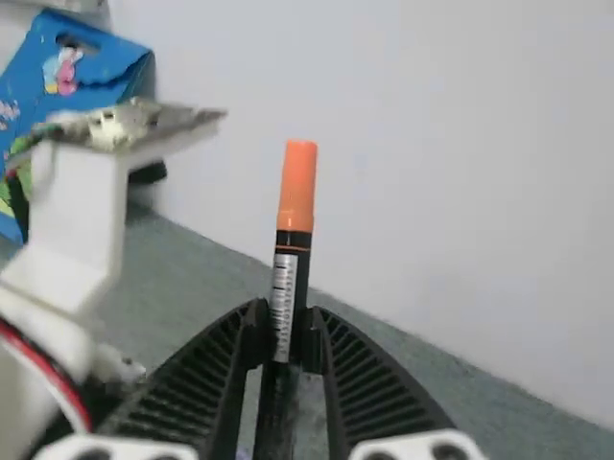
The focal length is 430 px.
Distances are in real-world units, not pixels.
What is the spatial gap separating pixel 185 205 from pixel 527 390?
17.53 inches

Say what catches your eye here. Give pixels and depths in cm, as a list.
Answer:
- blue printed box (57, 87): 53.6 cm
- plain white wall (460, 144): 38.9 cm

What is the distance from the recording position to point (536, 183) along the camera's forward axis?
0.374 metres

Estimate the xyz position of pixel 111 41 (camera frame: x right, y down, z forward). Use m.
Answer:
(-0.244, -0.227, 0.522)

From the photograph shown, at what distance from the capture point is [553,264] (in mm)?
398

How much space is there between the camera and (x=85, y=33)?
53.9cm

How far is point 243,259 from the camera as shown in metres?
0.489

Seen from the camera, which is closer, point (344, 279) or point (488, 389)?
point (488, 389)

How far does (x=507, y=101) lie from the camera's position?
14.05 inches

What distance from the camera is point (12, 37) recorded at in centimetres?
63.1

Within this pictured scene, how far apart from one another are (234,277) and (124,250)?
5.10 inches

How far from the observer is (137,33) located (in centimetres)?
50.7

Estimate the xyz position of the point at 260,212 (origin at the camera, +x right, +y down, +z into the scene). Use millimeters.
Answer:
(-66, -22, 527)

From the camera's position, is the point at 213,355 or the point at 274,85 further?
the point at 274,85

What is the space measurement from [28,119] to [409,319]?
0.529 meters

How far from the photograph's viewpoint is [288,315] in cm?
12.6

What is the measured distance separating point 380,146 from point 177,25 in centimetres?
26.3

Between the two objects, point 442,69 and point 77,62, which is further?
point 77,62
